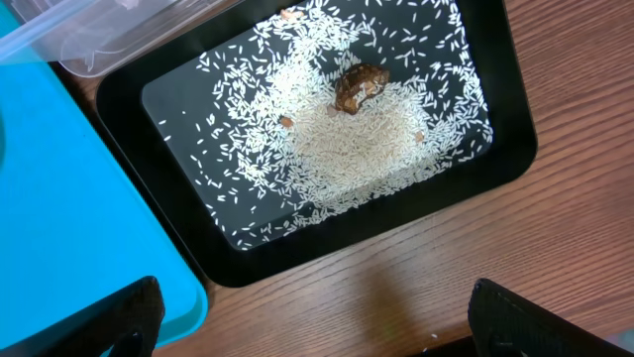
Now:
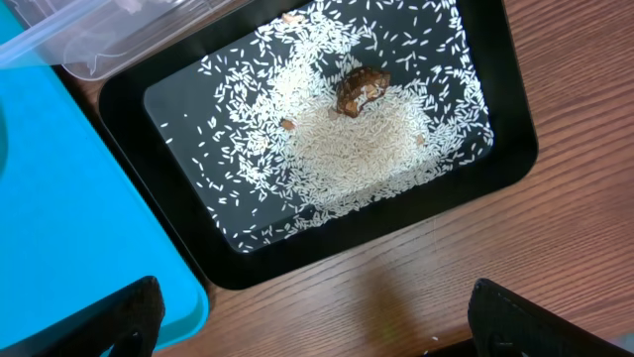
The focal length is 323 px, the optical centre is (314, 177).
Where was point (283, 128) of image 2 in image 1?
[282, 125]
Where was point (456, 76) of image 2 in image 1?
[455, 73]
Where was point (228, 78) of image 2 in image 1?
[226, 75]
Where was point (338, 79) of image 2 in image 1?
[337, 76]
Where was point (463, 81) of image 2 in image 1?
[462, 78]
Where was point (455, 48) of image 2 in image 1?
[454, 44]
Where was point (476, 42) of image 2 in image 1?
[476, 38]
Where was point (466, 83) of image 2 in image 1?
[465, 80]
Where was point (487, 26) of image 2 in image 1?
[487, 22]
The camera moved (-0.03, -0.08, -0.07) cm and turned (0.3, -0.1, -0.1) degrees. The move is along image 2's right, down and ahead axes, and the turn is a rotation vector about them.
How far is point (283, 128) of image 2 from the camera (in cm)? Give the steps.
Match in image 1: (282, 125)
Lens distortion: small
Without the rotation = (282, 125) rotated by (-0.3, 0.1, 0.1) degrees = (283, 127)
Parallax in y = 127 - 128 = -1 px, too small to triangulate
Depth ≈ 26.0 cm
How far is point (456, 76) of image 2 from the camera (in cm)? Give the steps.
Match in image 1: (455, 73)
Lens distortion: small
Without the rotation = (455, 73) rotated by (-0.3, 0.1, 0.1) degrees = (456, 75)
Parallax in y = 75 - 76 = -1 px, too small to triangulate
Depth ≈ 24.8 cm
